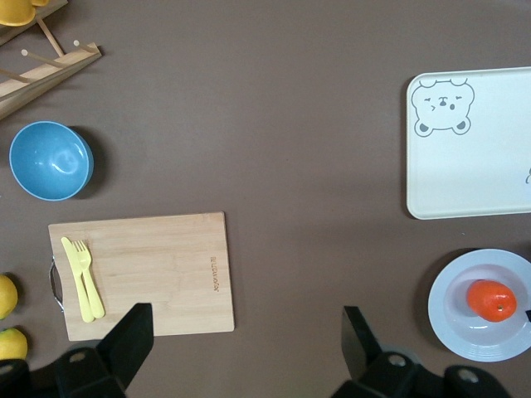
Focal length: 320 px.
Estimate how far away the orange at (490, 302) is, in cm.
61.5
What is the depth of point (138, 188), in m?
0.602
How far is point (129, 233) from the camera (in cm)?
60.1
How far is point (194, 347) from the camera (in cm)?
64.9
